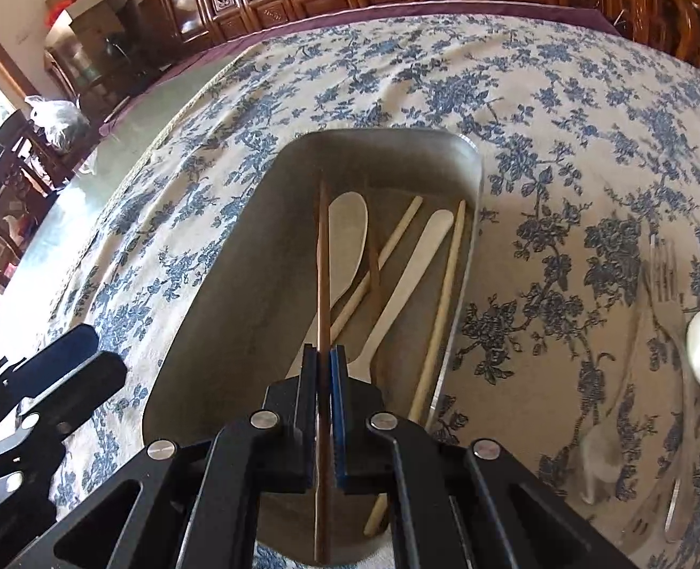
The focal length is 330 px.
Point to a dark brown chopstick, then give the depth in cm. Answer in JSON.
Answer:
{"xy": [323, 257], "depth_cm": 14.7}

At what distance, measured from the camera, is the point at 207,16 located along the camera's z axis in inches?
40.99

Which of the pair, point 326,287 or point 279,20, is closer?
point 326,287

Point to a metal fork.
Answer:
[667,278]

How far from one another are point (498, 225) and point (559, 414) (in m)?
0.116

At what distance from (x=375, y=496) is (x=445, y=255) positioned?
134mm

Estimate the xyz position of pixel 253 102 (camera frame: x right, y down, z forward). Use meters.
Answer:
(-0.121, -0.236, 0.366)

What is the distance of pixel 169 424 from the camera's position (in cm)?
13.7

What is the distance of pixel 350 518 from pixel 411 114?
0.302 m

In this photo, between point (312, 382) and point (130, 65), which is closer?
point (312, 382)

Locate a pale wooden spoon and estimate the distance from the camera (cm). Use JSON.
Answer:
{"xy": [349, 235], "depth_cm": 19.1}

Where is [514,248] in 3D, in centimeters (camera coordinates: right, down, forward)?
(9.8, -2.1, 17.7)

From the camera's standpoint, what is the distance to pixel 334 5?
0.891 m

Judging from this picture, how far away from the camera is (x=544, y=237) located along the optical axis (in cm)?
17.5

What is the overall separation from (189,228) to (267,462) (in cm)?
25.5

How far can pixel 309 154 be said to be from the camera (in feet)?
0.655

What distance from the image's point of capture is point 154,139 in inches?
16.79

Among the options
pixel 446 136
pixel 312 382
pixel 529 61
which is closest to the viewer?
pixel 312 382

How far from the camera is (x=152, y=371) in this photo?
204mm

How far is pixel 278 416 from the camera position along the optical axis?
0.078 meters

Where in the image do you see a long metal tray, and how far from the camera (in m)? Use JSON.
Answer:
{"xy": [229, 289], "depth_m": 0.170}
